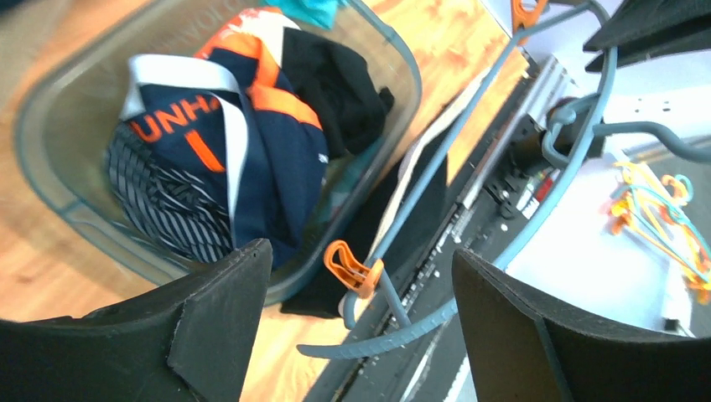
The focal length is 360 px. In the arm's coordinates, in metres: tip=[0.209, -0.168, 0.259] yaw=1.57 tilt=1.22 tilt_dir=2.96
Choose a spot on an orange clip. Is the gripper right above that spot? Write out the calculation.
Orange clip: pixel (359, 276)
Spot straight below the gripper: (251, 288)
Error right in the picture ≈ 0.028 m
Error up in the picture ≈ -0.004 m
Picture right, in the arm's axes = (cos(yaw), sin(yaw)) = (cos(1.57), sin(1.57)) = (0.001, 1.000)
Picture up, in the arm's axes = (-sin(yaw), cos(yaw)) = (-1.000, 0.001)
Move = error right × picture right + error up × picture up = 0.028 × (0.001, 1.000) + (-0.004) × (-1.000, 0.001) = (0.004, 0.028) m
Goal = tip + move = (0.209, -0.168) + (0.004, 0.028) = (0.213, -0.140) m
Distance to move = √(0.004² + 0.028²) = 0.028 m
Lined up (within 0.02 m)? 0.028 ≥ 0.02, so no
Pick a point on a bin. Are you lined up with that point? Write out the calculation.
Bin: pixel (67, 121)
Spot straight below the gripper: (251, 288)
Error right in the picture ≈ -0.163 m
Error up in the picture ≈ 0.112 m
Picture right, in the arm's axes = (cos(yaw), sin(yaw)) = (cos(1.57), sin(1.57)) = (0.001, 1.000)
Picture up, in the arm's axes = (-sin(yaw), cos(yaw)) = (-1.000, 0.001)
Move = error right × picture right + error up × picture up = -0.163 × (0.001, 1.000) + 0.112 × (-1.000, 0.001) = (-0.112, -0.163) m
Goal = tip + move = (0.209, -0.168) + (-0.112, -0.163) = (0.097, -0.331) m
Distance to move = √((-0.112)² + (-0.163)²) = 0.198 m
Lined up (within 0.02 m)? 0.198 ≥ 0.02, so no
